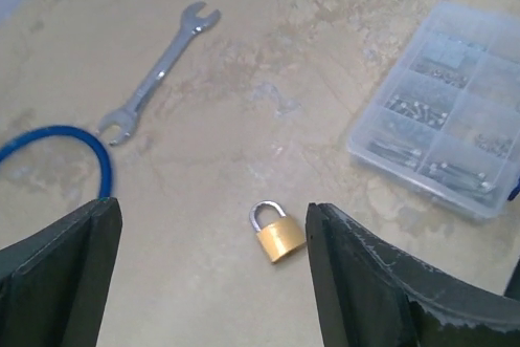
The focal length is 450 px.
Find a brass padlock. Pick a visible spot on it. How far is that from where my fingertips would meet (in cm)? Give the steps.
Where the fingertips would meet: pixel (211, 212), depth ≈ 14.8 cm
Brass padlock: pixel (283, 238), depth ≈ 39.1 cm
Forward = object depth - fingertip depth = 39.1 - 14.8 = 24.3 cm
Right of the fingertips ≈ 4.9 cm
Down from the fingertips ≈ 6.3 cm
Straight-line distance = sqrt(forward^2 + right^2 + down^2) = sqrt(24.3^2 + 4.9^2 + 6.3^2) = 25.6 cm
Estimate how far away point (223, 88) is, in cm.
51.1
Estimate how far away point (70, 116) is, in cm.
53.1
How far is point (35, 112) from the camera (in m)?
0.544
